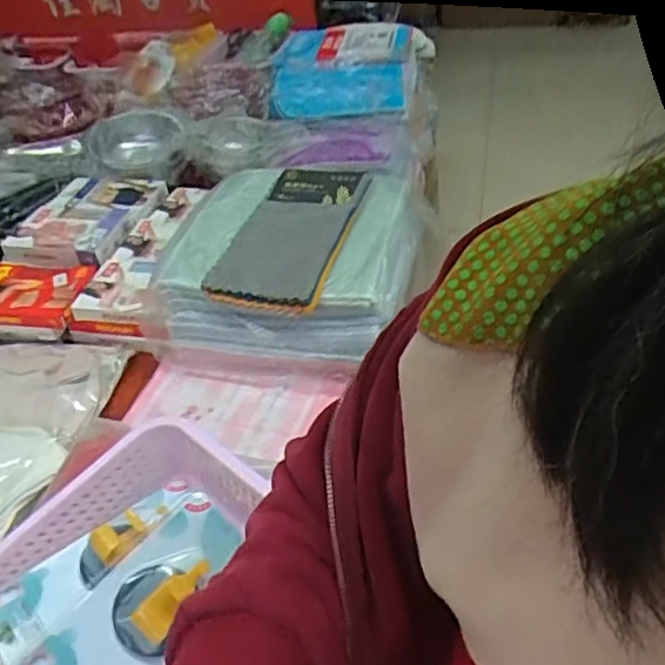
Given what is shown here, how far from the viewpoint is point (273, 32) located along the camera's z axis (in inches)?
61.66

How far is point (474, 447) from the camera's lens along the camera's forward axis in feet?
0.88

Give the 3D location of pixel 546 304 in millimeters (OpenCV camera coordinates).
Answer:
(76, -10, 236)

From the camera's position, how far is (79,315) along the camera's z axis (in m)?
1.01

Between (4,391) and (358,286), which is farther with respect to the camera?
(4,391)

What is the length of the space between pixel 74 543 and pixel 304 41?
118.9cm

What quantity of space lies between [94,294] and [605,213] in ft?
3.02

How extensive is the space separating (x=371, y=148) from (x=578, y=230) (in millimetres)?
951

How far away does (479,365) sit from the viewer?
26.1 centimetres

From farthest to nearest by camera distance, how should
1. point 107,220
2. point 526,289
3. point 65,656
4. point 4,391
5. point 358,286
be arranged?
point 107,220 → point 4,391 → point 358,286 → point 65,656 → point 526,289

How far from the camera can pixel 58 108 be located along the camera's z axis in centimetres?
126.5

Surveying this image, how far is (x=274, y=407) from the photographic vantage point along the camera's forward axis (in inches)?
34.87

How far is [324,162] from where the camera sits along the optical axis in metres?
1.15

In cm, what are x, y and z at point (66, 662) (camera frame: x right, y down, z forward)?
(-22.1, 27.4, 55.2)

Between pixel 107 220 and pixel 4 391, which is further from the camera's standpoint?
pixel 107 220

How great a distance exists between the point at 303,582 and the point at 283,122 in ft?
3.34

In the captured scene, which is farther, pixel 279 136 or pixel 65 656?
pixel 279 136

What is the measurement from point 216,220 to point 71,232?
295 millimetres

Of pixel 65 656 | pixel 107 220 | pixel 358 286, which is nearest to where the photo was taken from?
pixel 65 656

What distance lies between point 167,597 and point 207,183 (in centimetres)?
80.6

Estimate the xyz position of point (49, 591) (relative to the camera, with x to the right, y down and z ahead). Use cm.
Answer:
(-25.2, 23.1, 59.1)

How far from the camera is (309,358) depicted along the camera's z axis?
2.854ft

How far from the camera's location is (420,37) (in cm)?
156.1
